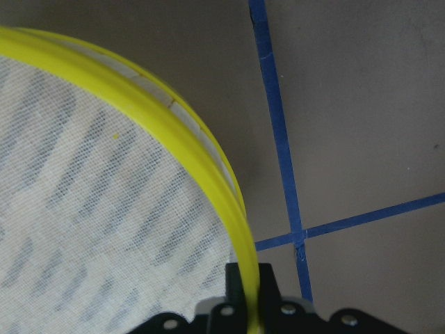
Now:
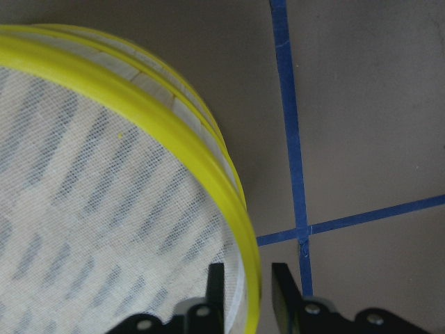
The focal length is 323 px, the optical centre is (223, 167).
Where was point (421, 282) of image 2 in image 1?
[421, 282]
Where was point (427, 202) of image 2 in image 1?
[421, 203]
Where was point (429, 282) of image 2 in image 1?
[429, 282]
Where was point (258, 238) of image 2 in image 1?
[255, 245]
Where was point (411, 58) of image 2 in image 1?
[395, 63]
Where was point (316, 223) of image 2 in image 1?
[310, 226]
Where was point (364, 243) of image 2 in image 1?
[360, 245]
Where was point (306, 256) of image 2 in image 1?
[303, 259]
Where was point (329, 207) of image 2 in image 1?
[322, 211]
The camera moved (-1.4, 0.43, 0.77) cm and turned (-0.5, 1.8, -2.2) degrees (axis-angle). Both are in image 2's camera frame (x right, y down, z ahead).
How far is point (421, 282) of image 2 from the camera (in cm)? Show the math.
Match in image 1: (421, 282)
Lens distortion: small
Corrected for the turn = (421, 282) rotated by (0.5, -1.8, 2.2) degrees = (402, 284)
Disparity in x = 402 − 421 = -19 px
Pixels from centre = 402 − 223 = 179 px
Depth = (focal length × move right − pixels from centre × move ahead) / disparity = (323 × (-1.4) − 179 × 0.77) / (-19) = (-452.2 − 137.83) / (-19) = -590.03 / (-19) = 31.1 cm
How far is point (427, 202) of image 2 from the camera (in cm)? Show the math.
Match in image 1: (421, 203)
Lens distortion: small
Corrected for the turn = (421, 203) rotated by (0.5, -1.8, 2.2) degrees = (406, 207)
Disparity in x = 406 − 427 = -21 px
Pixels from centre = 406 − 223 = 183 px
Depth = (focal length × move right − pixels from centre × move ahead) / disparity = (323 × (-1.4) − 183 × 0.77) / (-21) = (-452.2 − 140.91) / (-21) = -593.11 / (-21) = 28.2 cm
